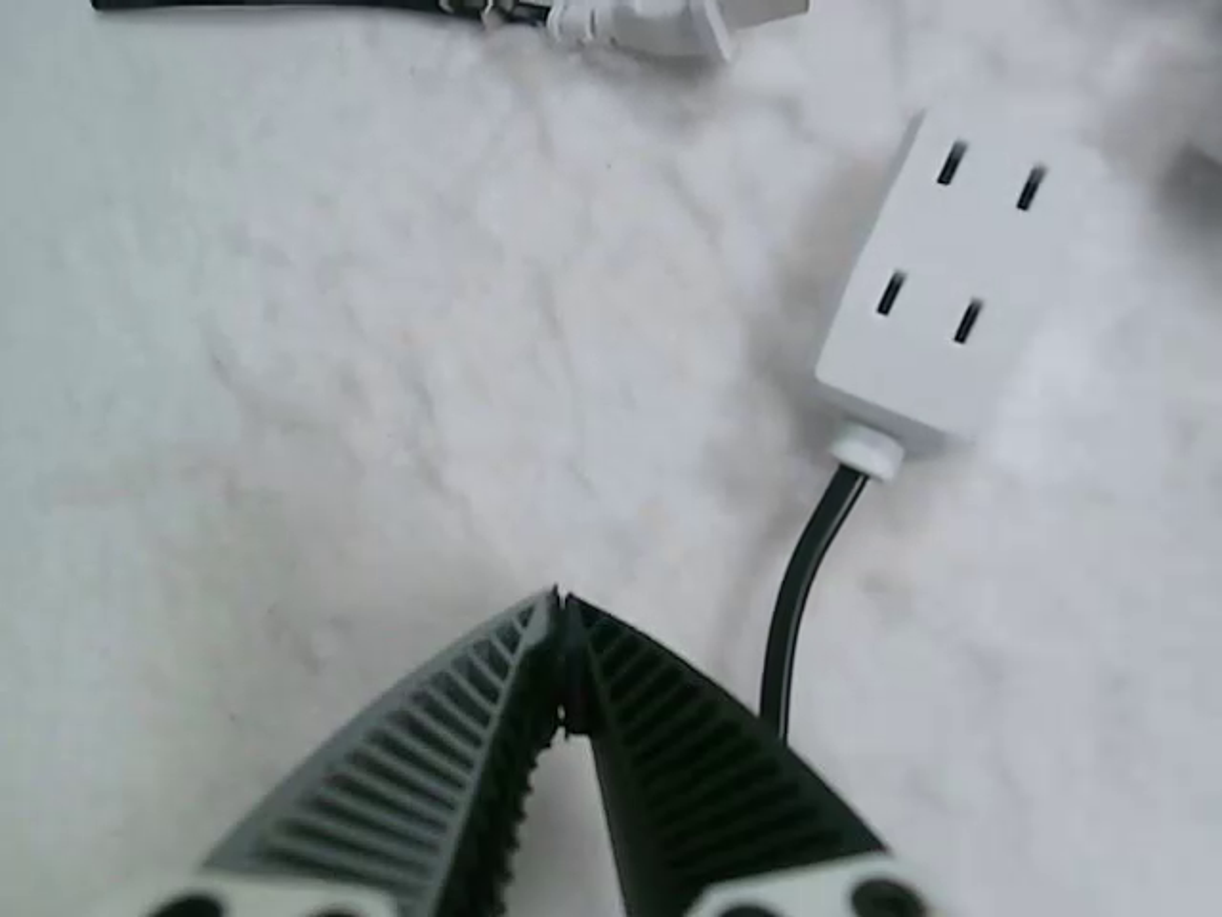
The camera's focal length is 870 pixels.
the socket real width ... 2.5 centimeters
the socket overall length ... 4.6 centimeters
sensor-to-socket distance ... 12.1 centimeters
